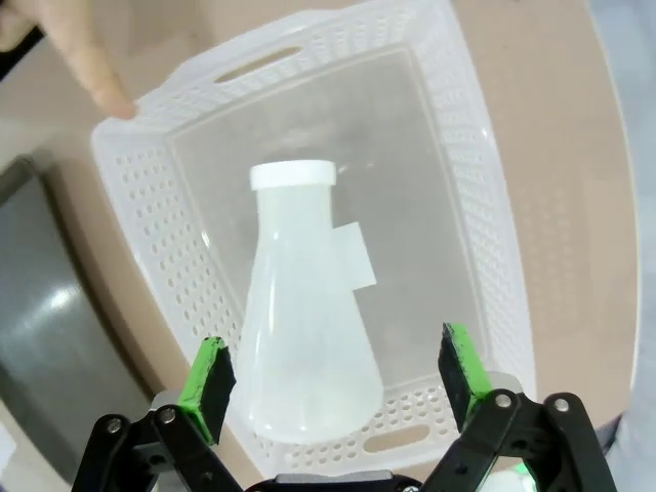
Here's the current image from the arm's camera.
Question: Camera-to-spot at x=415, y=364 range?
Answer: I'd estimate 11.9 inches.

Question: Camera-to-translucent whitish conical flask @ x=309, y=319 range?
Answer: I'd say 8.7 inches.

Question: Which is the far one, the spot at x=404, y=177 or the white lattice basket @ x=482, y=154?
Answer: The spot at x=404, y=177 is the farther one.

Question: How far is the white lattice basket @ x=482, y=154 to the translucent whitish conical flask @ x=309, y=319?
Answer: roughly 5.4 inches

